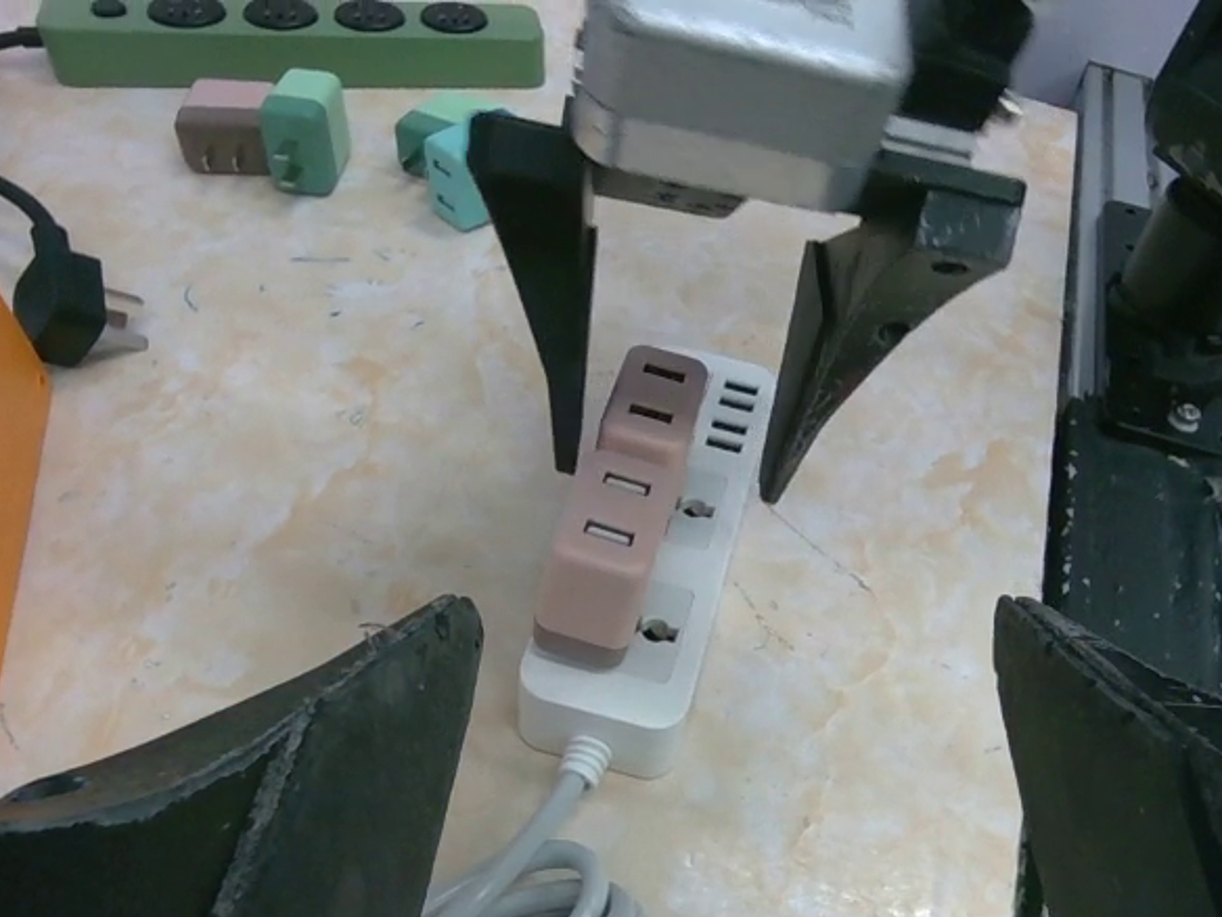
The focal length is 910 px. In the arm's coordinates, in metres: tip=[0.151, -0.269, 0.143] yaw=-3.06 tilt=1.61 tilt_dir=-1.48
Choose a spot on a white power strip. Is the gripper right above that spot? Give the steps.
White power strip: at (622, 706)
Spot straight below the gripper: (689, 899)
Offset right in the image ≈ -0.022 m
Offset up in the image ≈ 0.039 m
Image right, in the arm's axes = (cos(yaw), sin(yaw)) = (cos(-3.06), sin(-3.06)) = (-0.997, -0.082)
Image up, in the arm's axes = (-sin(yaw), cos(yaw)) = (0.082, -0.997)
Move = offset right · image right + offset up · image up = -0.022 · (-0.997, -0.082) + 0.039 · (0.082, -0.997) = (0.025, -0.037) m
Goal = tip + move = (0.151, -0.269) + (0.025, -0.037) = (0.176, -0.306) m
Length of the move = √(0.025² + (-0.037)²) = 0.045 m
Lined up (within 0.02 m)? 0.045 ≥ 0.02, so no
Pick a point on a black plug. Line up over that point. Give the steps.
Black plug: at (74, 315)
Spot straight below the gripper: (689, 899)
Offset right in the image ≈ -0.228 m
Offset up in the image ≈ 0.175 m
Image right, in the arm's axes = (cos(yaw), sin(yaw)) = (cos(-3.06), sin(-3.06)) = (-0.997, -0.082)
Image up, in the arm's axes = (-sin(yaw), cos(yaw)) = (0.082, -0.997)
Move = offset right · image right + offset up · image up = -0.228 · (-0.997, -0.082) + 0.175 · (0.082, -0.997) = (0.242, -0.156) m
Goal = tip + move = (0.151, -0.269) + (0.242, -0.156) = (0.393, -0.425) m
Length of the move = √(0.242² + (-0.156)²) = 0.288 m
Lined up to begin with (within 0.02 m)? 0.288 ≥ 0.02, so no
